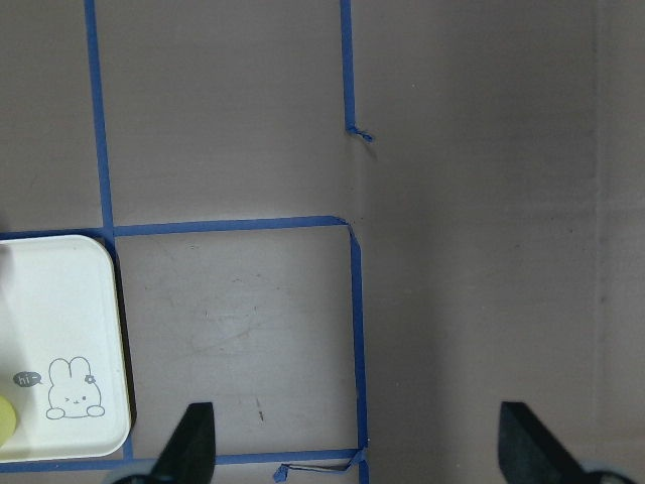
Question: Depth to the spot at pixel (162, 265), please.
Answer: 0.461 metres

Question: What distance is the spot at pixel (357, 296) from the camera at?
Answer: 0.464 metres

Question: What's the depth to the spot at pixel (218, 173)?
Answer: 0.452 metres

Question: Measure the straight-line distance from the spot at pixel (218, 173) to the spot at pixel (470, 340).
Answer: 0.298 metres

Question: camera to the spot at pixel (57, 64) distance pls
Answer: 0.441 metres

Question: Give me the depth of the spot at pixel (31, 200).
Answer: 0.454 metres

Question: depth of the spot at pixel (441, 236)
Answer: 0.458 metres

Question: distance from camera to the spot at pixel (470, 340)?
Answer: 0.468 metres

